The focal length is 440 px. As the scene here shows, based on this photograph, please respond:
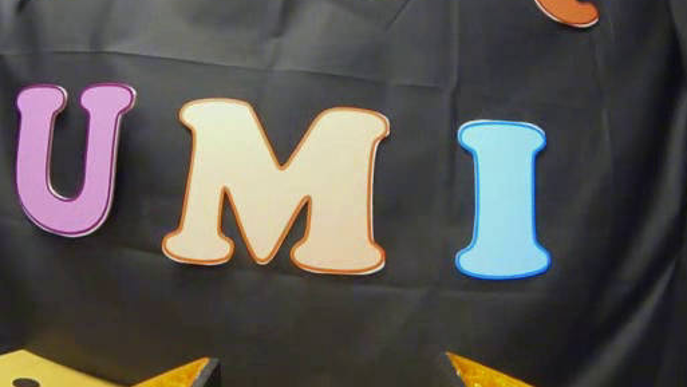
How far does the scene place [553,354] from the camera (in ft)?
2.32

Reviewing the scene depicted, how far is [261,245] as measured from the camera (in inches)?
26.94

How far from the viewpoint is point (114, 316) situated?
25.42 inches

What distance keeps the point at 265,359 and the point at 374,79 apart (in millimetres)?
585

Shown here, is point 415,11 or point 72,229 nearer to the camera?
point 72,229

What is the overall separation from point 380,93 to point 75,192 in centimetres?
58.2

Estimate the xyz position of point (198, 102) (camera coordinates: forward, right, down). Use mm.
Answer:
(691, -247, -175)

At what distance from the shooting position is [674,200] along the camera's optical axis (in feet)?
2.42

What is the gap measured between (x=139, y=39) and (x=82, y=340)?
65.2cm

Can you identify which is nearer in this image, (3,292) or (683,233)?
(3,292)

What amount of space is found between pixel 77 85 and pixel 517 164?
83.7 cm

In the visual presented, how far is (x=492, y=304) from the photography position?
2.280ft

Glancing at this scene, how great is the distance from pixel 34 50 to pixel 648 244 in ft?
4.49

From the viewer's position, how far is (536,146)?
737 mm

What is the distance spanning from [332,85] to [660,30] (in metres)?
0.85

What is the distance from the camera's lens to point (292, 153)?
0.71m

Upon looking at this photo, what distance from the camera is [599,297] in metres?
0.72

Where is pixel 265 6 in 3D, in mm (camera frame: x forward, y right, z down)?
(744, -148, -407)

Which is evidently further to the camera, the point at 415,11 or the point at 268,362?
the point at 415,11

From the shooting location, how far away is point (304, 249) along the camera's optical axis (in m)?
0.69

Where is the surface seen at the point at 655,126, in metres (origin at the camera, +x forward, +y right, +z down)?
(0.751, 0.684, -0.155)
